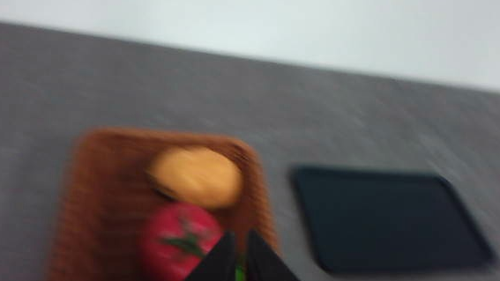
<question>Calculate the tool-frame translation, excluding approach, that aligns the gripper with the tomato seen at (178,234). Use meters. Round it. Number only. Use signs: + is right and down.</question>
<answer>-0.06, 0.12</answer>
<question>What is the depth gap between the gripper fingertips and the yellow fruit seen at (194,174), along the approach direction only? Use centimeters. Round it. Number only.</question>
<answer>27</answer>
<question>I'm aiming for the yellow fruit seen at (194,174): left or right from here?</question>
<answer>left</answer>
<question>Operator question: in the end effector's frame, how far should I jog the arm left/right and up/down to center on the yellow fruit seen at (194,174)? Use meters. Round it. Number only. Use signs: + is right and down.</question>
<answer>-0.05, 0.10</answer>
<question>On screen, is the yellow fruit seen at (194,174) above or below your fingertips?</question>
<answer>above</answer>
